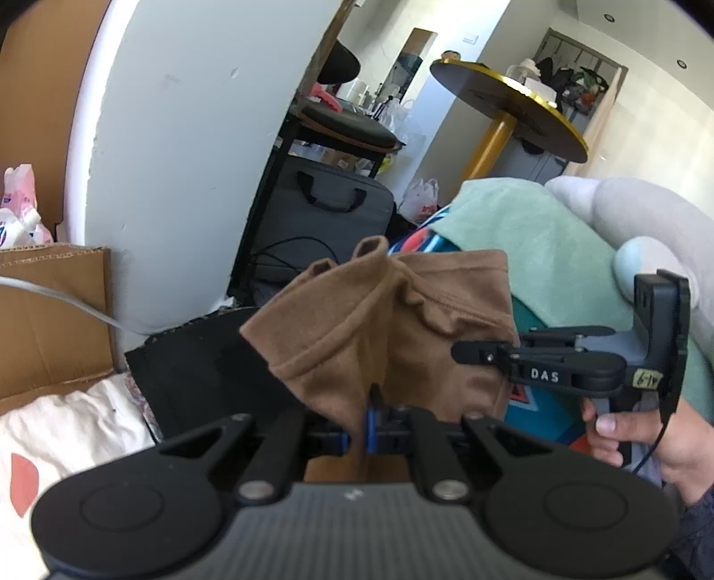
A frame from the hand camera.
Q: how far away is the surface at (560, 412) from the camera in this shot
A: It's about 336 millimetres away.
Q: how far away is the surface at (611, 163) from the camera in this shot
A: It's about 1733 millimetres away.
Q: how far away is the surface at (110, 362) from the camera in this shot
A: It's about 382 millimetres away.
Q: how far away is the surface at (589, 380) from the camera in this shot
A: It's about 171 millimetres away.
